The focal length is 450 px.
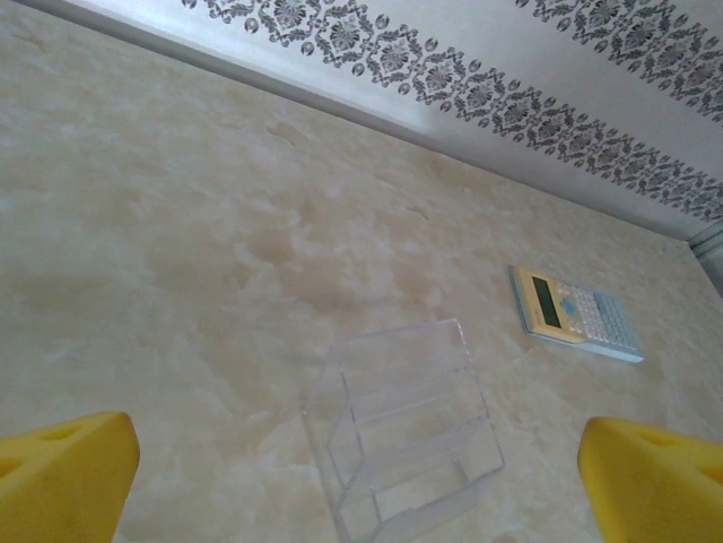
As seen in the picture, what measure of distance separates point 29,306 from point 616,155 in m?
0.70

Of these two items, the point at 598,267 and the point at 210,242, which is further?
the point at 598,267

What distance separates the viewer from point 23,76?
13.23 inches

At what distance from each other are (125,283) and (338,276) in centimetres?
15.9

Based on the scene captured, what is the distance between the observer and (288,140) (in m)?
0.43

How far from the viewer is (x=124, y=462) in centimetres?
9.0

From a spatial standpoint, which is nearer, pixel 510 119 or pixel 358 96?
pixel 358 96

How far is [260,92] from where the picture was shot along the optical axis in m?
0.46

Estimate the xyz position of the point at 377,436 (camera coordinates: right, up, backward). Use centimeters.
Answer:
(1.6, -11.1, -30.6)

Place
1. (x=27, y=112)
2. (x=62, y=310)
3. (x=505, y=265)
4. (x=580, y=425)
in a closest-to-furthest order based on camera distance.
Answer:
(x=62, y=310) → (x=27, y=112) → (x=580, y=425) → (x=505, y=265)

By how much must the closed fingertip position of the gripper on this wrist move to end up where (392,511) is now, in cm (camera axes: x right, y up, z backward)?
(2.4, -11.7, -18.8)

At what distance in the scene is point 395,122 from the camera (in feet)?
1.78

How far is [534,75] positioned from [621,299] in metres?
0.30

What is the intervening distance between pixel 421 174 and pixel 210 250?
27.5cm

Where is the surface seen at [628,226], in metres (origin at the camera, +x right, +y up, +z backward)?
(0.434, 0.076, -0.696)

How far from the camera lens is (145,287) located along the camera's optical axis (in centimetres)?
28.9

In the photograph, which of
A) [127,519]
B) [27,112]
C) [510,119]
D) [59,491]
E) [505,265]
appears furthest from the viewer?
[510,119]

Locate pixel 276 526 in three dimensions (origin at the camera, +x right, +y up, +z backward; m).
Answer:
(-0.044, -0.141, -0.248)

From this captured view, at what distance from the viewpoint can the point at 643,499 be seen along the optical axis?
75 millimetres

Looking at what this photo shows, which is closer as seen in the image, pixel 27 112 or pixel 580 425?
pixel 27 112

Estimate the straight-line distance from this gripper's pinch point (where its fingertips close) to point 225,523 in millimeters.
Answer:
188

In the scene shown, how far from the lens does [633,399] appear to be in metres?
0.46

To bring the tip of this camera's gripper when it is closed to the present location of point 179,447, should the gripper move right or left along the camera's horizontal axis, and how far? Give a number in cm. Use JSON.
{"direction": "left", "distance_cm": 9.9}

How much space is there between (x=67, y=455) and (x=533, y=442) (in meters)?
0.37

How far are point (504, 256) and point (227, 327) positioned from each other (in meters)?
0.33

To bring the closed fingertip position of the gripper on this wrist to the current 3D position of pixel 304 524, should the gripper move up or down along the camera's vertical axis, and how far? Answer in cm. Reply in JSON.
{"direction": "down", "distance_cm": 10.9}

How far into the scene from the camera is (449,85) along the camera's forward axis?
0.51m
